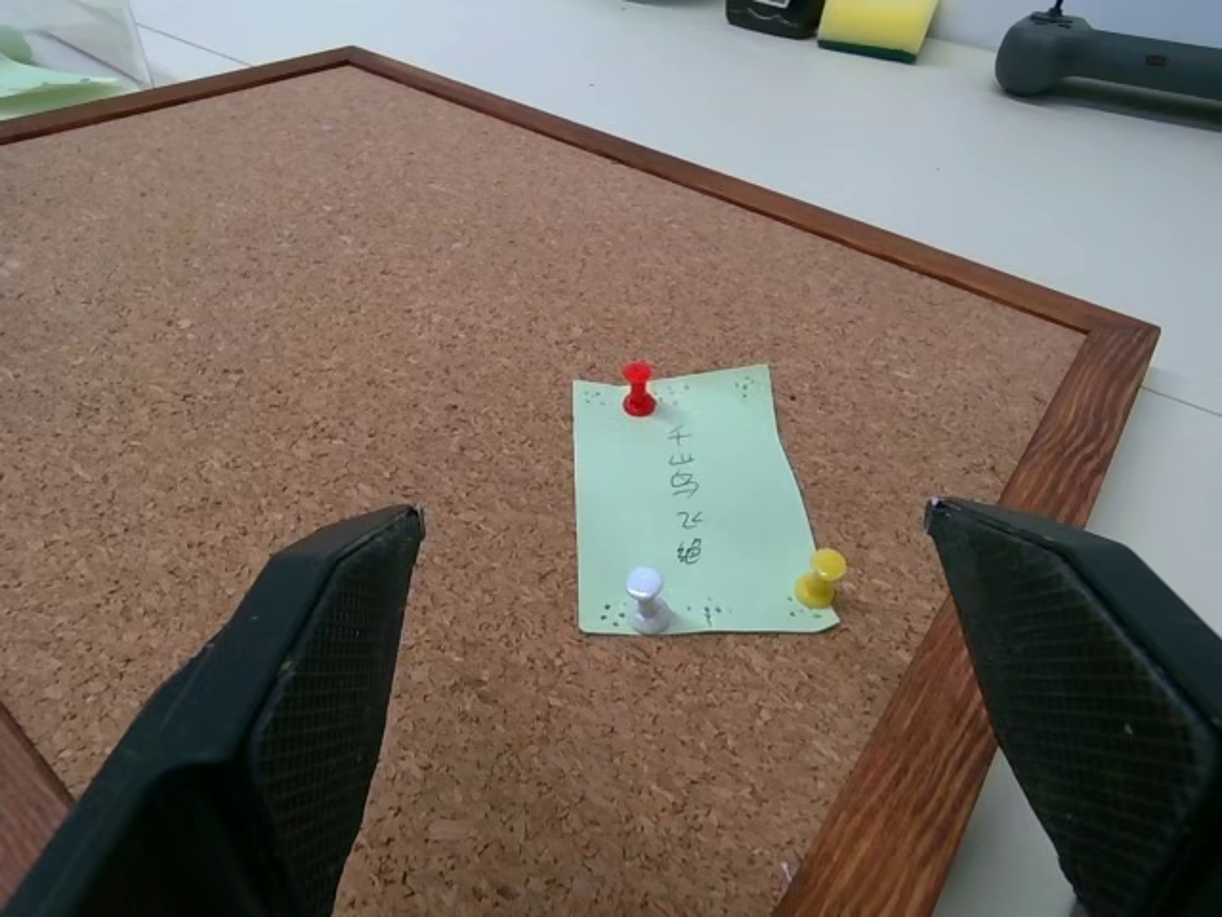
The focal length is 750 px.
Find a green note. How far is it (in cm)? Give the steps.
Location: (690, 495)
Edge pixels: (578, 505), (801, 498)
Apparent size = √((801 − 578)² + (505 − 498)²) = 223 px
Physical size ≈ 5.0 cm
Distance from the camera = focal length × physical size ÷ apparent size = 750 × 5.0 ÷ 223 = 16.8 cm
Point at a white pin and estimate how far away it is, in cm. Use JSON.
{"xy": [652, 619], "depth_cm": 14.2}
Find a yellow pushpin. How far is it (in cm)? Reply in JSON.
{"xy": [816, 587], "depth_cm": 14.6}
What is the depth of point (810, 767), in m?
0.12
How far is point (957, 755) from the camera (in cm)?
12.5
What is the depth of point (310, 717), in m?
0.07
